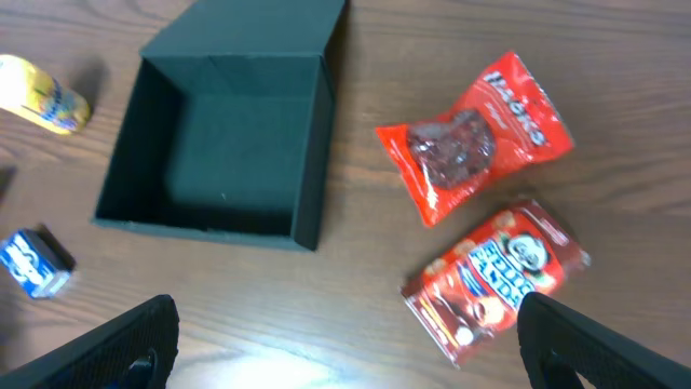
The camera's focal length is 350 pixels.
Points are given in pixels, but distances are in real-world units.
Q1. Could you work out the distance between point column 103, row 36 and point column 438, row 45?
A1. 18 inches

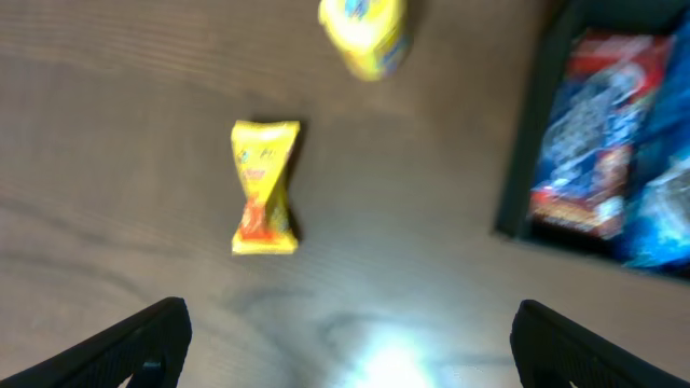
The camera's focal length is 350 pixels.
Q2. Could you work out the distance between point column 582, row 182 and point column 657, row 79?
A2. 3 inches

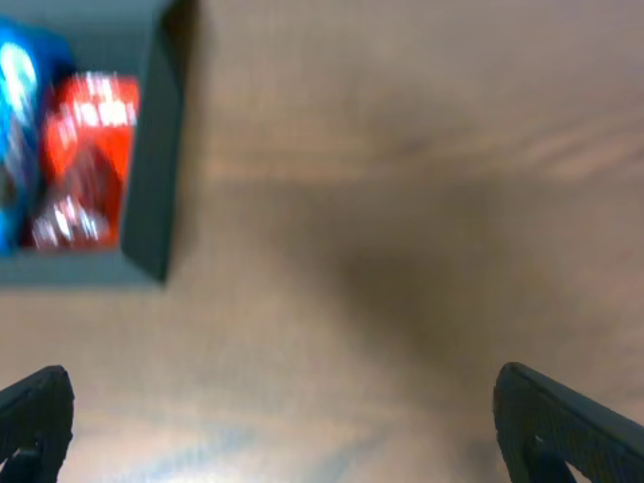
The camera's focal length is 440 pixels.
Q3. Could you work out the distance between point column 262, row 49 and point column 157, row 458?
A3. 13 inches

